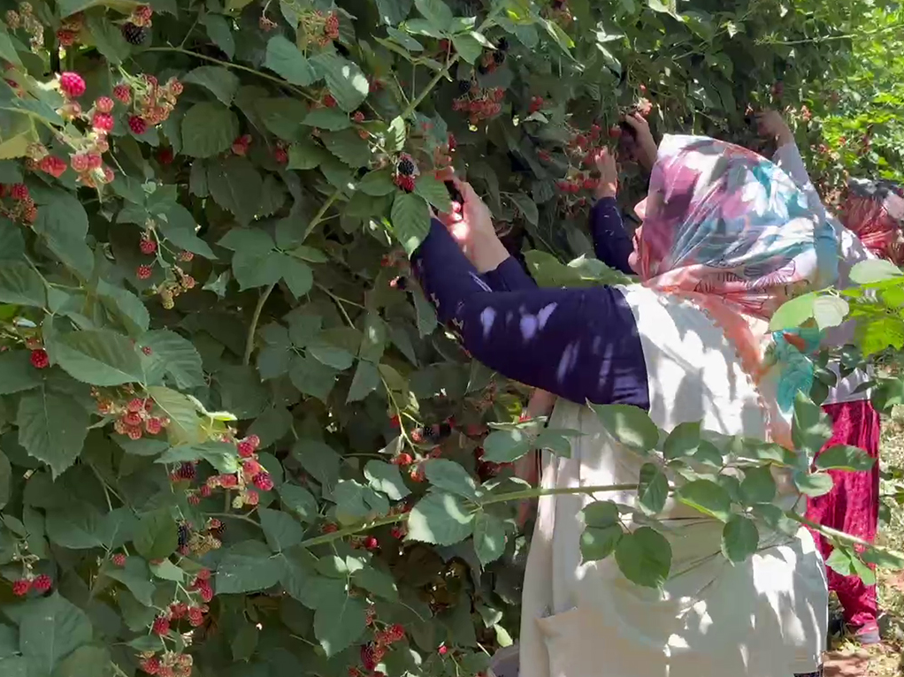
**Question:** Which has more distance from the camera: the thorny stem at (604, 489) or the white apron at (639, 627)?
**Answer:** The white apron

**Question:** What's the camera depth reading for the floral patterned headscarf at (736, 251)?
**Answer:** 9.2 ft

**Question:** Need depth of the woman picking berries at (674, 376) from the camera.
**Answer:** 9.1 ft

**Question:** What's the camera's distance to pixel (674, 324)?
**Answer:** 9.2 ft

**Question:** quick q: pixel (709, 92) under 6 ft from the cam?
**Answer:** No

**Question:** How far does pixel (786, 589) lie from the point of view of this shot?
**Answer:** 9.9 ft

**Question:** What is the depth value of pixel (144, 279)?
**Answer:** 8.3 ft

